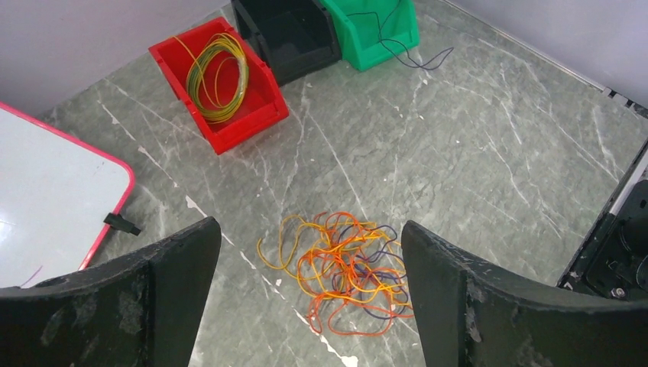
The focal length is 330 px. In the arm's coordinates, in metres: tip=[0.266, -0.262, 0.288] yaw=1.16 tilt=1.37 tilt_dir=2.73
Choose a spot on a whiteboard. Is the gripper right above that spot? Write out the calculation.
Whiteboard: pixel (66, 183)
Going straight down, the gripper lands at: (312, 306)
Error right in the image ≈ -0.284 m
Error up in the image ≈ 0.116 m
Image right, in the arm's axes = (cos(yaw), sin(yaw)) = (cos(1.16), sin(1.16)) = (0.399, 0.917)
Image up, in the arm's axes = (-sin(yaw), cos(yaw)) = (-0.917, 0.399)
Move = error right × image right + error up × image up = -0.284 × (0.399, 0.917) + 0.116 × (-0.917, 0.399) = (-0.220, -0.214) m
New position = tip + move = (0.266, -0.262) + (-0.220, -0.214) = (0.046, -0.476) m
Distance to move = √((-0.220)² + (-0.214)²) = 0.307 m
Lined up (within 0.02 m)? 0.307 ≥ 0.02, so no
